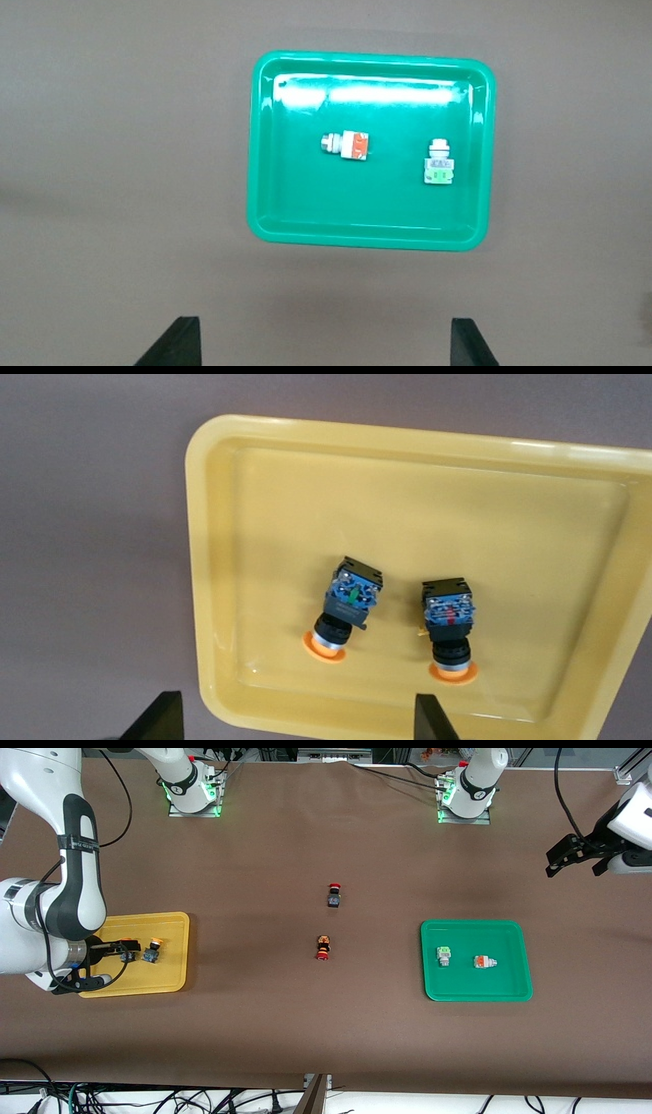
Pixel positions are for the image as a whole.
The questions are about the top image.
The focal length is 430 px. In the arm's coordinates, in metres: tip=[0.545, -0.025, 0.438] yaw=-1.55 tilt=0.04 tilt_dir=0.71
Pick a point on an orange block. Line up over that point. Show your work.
Orange block: pixel (347, 143)
Where the gripper would land: (354, 191)
Gap right in the picture: about -0.008 m
Gap up in the picture: about 0.070 m
Picture right, in the arm's axes = (cos(yaw), sin(yaw)) = (cos(-1.55), sin(-1.55)) = (0.021, -1.000)
Picture up, in the arm's axes = (-sin(yaw), cos(yaw)) = (1.000, 0.021)
Move = gap right * picture right + gap up * picture up = -0.008 * (0.021, -1.000) + 0.070 * (1.000, 0.021) = (0.070, 0.009) m
Target = tip + move = (0.545, -0.025) + (0.070, 0.009) = (0.615, -0.016) m
Length of the move = sqrt(0.070^2 + 0.009^2) = 0.071 m
Lined up to begin with (within 0.02 m)? 0.071 >= 0.02, so no
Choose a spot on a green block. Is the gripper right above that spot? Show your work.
Green block: pixel (438, 164)
Where the gripper would land: (354, 191)
Gap right in the picture: about 0.116 m
Gap up in the picture: about 0.040 m
Picture right, in the arm's axes = (cos(yaw), sin(yaw)) = (cos(-1.55), sin(-1.55)) = (0.021, -1.000)
Picture up, in the arm's axes = (-sin(yaw), cos(yaw)) = (1.000, 0.021)
Move = gap right * picture right + gap up * picture up = 0.116 * (0.021, -1.000) + 0.040 * (1.000, 0.021) = (0.042, -0.115) m
Target = tip + move = (0.545, -0.025) + (0.042, -0.115) = (0.587, -0.140) m
Length of the move = sqrt(0.042^2 + (-0.115)^2) = 0.122 m
Lined up (within 0.02 m)? 0.122 >= 0.02, so no
